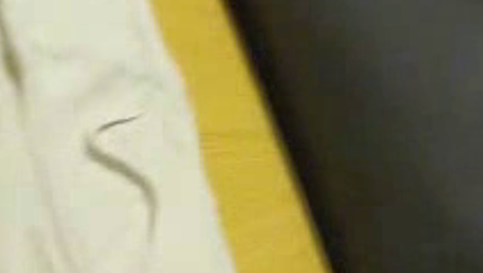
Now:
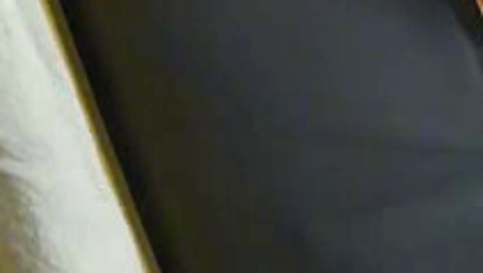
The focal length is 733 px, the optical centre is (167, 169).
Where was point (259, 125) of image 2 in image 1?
[404, 115]
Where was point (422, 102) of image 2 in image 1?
out of view
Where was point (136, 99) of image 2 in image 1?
[302, 97]
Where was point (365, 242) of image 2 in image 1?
out of view
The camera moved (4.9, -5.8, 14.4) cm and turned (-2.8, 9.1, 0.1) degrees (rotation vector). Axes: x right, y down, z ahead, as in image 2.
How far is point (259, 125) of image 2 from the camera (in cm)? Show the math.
Same point in image 1: (404, 115)
Lens distortion: too large to triangulate
Estimated depth ≈ 60.8 cm
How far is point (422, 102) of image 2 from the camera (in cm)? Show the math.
Same point in image 1: out of view, so can't triangulate
Estimated depth ≈ 55.9 cm
